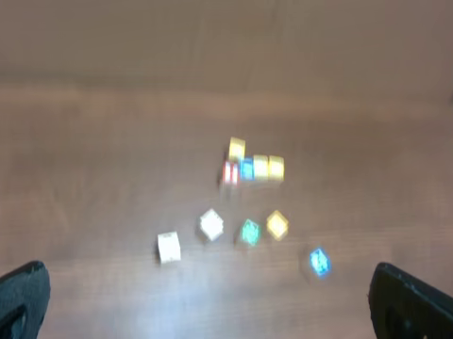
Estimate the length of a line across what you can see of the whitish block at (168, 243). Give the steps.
Physical size: about 4.6 cm
Edge pixels: (167, 232), (171, 261)
Size in pixels = sqrt((171 - 167)^2 + (261 - 232)^2) = 29 px
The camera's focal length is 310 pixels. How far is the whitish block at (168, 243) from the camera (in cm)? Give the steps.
Distance from the camera = focal length * physical size / size in pixels = 310 * 4.6 / 29 = 49.2 cm
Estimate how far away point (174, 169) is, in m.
0.569
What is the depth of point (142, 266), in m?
0.468
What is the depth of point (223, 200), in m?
0.557
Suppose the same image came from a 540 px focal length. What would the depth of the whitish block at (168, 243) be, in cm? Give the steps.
Distance from the camera = focal length * physical size / size in pixels = 540 * 4.6 / 29 = 85.7 cm
